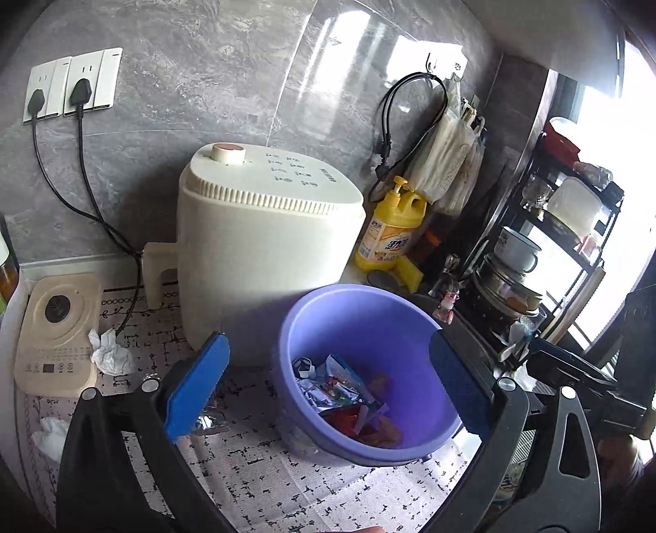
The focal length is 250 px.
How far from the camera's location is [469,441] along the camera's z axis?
30.0 cm

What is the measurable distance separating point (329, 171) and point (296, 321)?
0.636ft

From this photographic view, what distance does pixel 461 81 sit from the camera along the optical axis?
1.498 feet

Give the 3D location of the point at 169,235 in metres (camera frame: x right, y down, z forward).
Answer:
(-0.272, -0.048, 0.374)

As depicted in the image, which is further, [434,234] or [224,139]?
[434,234]

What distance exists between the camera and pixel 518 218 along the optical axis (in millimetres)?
621

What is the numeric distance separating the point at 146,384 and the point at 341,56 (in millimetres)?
475

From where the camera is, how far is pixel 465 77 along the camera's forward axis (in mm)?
450

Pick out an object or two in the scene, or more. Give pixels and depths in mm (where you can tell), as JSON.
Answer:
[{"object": "crumpled white tissue", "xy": [111, 353]}, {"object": "shiny wrapper", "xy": [209, 422], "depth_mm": 222}, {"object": "white round appliance", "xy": [263, 230], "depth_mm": 201}, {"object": "purple bucket", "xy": [410, 324], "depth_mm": 286}]

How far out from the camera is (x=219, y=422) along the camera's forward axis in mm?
231

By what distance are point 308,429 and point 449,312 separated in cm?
45.0

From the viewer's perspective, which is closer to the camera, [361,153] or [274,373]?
[274,373]

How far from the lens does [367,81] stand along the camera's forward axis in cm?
37.5

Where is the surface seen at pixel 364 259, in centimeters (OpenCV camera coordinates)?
(8.9, -0.8, 59.9)

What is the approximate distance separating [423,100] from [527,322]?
67.3 centimetres

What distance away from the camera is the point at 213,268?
215 mm

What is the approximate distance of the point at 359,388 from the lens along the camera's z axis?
268 millimetres

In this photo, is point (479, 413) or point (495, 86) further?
point (495, 86)
